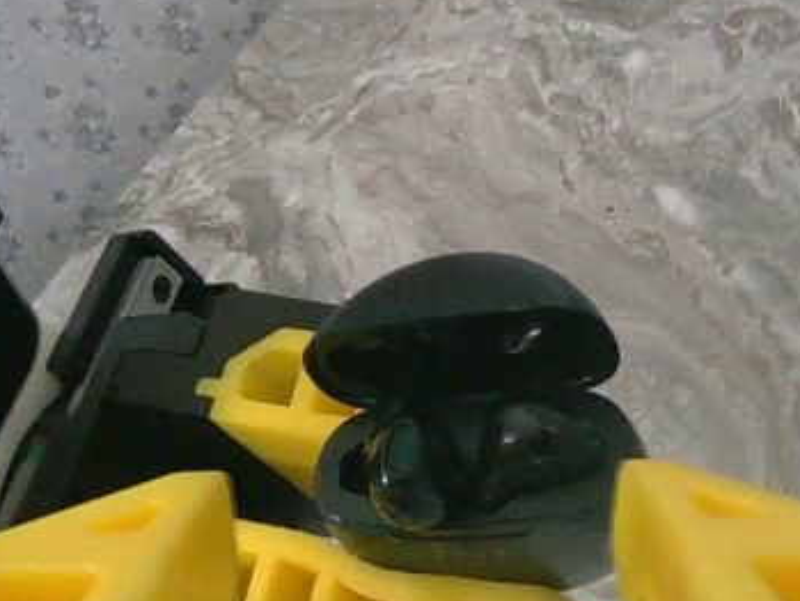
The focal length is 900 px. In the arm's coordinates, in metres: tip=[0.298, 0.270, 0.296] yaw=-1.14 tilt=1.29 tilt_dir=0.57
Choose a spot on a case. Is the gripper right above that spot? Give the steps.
Case: at (482, 526)
Going straight down, the gripper lands: below the image
Gap right in the image ≈ -0.007 m
Gap up in the image ≈ 0.012 m
Image right, in the arm's axes = (cos(yaw), sin(yaw)) = (cos(-1.14), sin(-1.14)) = (0.418, -0.909)
Image up, in the arm's axes = (-sin(yaw), cos(yaw)) = (0.909, 0.418)
Move = gap right × image right + gap up × image up = -0.007 × (0.418, -0.909) + 0.012 × (0.909, 0.418) = (0.008, 0.011) m
Goal = tip + move = (0.298, 0.270) + (0.008, 0.011) = (0.306, 0.281) m
Distance to move = √(0.008² + 0.011²) = 0.014 m
Lined up (within 0.02 m)? 0.014 < 0.02, so yes
